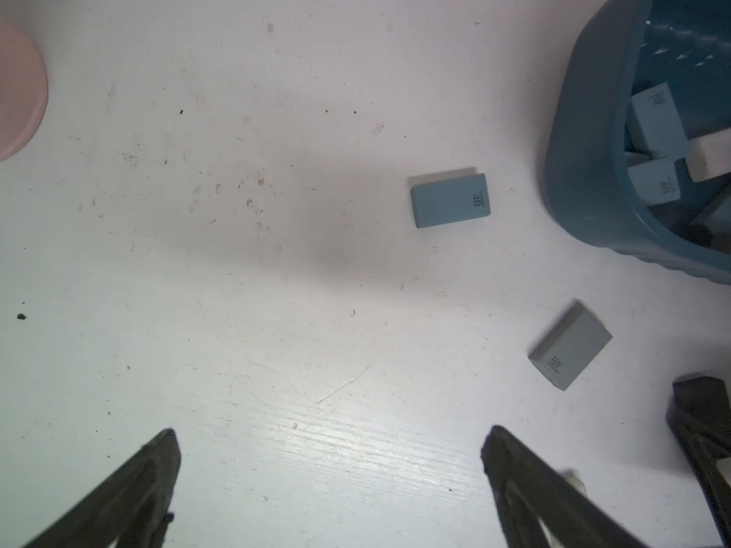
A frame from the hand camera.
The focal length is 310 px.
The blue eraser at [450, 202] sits 19.4 cm from the camera.
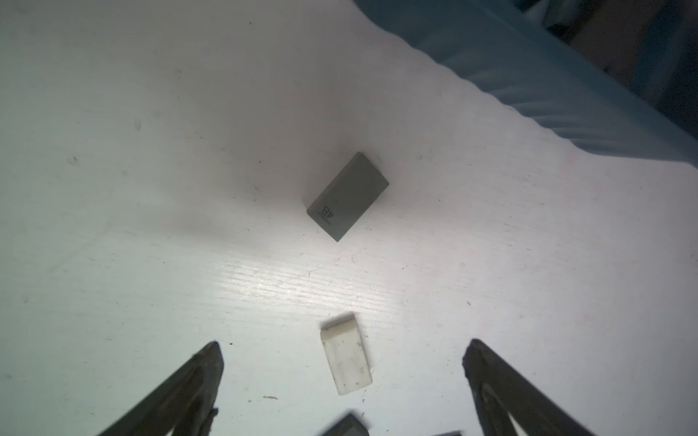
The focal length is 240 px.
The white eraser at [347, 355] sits 15.8 cm from the camera.
